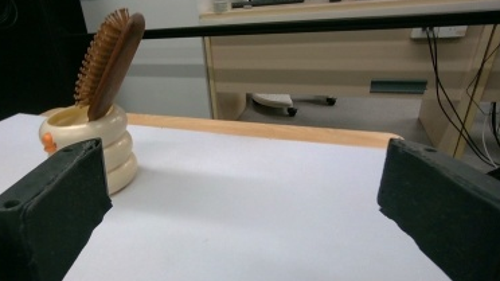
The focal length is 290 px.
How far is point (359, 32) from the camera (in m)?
1.255
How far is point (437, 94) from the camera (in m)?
1.228
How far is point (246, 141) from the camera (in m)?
0.462
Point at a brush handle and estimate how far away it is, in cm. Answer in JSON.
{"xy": [132, 34], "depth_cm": 29.7}
